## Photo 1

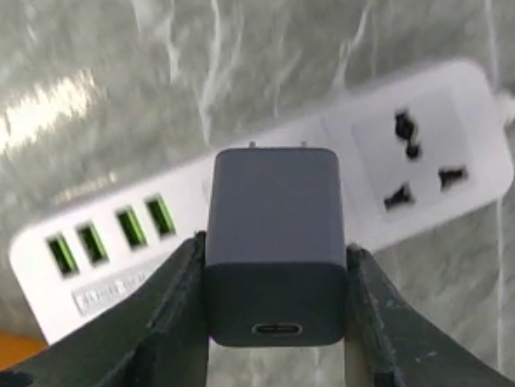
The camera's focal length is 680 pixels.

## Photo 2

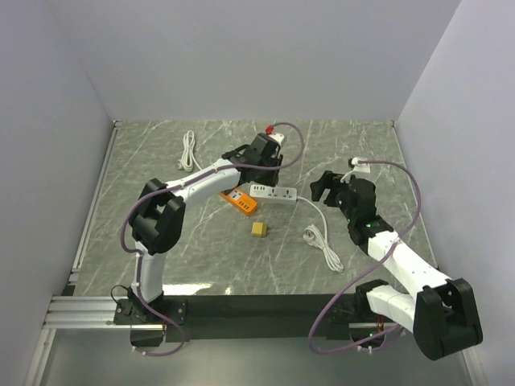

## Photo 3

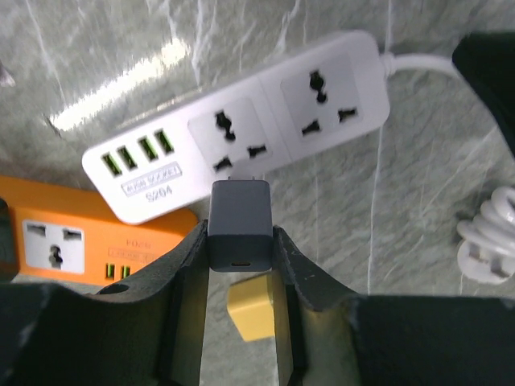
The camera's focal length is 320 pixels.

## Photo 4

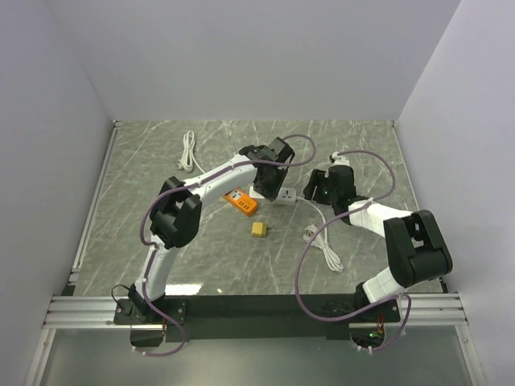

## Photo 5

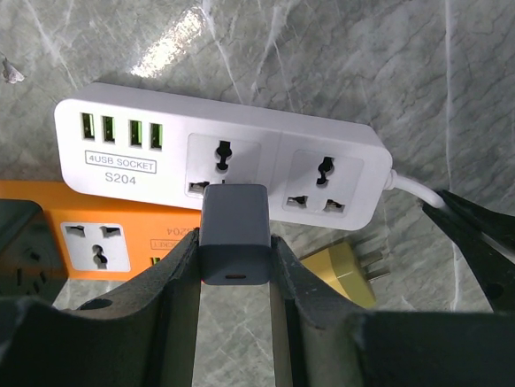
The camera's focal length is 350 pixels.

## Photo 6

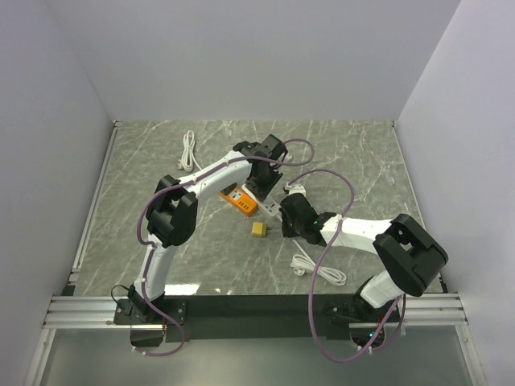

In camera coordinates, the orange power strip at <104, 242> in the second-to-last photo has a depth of 7.4 inches.
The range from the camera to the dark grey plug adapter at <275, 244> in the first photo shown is 5.1 inches.
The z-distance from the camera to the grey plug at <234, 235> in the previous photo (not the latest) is 5.2 inches.
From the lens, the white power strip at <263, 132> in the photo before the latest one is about 6.2 inches away.
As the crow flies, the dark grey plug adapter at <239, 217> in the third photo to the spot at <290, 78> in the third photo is 2.8 inches.
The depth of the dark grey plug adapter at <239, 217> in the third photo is 5.2 inches.
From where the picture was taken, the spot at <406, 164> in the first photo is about 8.5 inches away.
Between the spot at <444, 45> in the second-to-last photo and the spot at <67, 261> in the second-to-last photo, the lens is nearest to the spot at <444, 45> in the second-to-last photo.
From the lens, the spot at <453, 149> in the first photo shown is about 8.5 inches away.
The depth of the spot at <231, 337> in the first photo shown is 5.6 inches.
